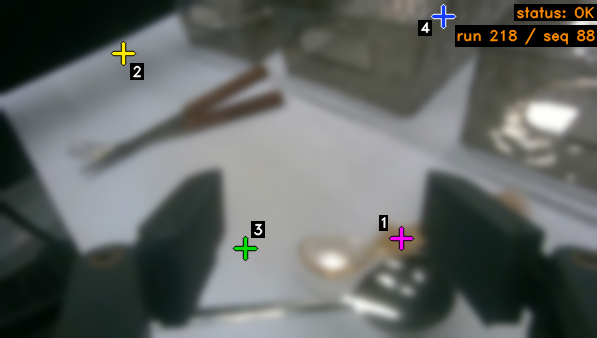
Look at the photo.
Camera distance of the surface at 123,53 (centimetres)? 46.0 cm
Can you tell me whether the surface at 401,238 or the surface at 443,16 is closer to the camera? the surface at 401,238
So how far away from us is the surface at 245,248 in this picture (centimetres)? 20.6 cm
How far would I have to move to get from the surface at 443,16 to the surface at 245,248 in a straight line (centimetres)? 20.8 cm
